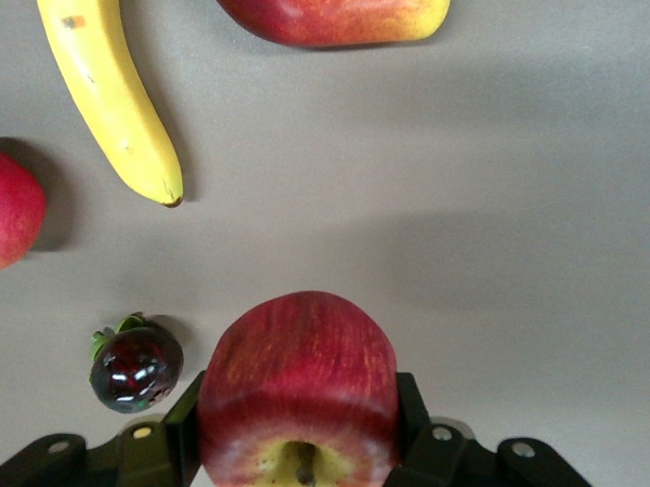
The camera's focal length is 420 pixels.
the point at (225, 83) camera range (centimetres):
26
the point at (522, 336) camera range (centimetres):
31
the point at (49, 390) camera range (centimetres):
35
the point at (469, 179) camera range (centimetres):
27
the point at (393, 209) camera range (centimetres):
28
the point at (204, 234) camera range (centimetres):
29
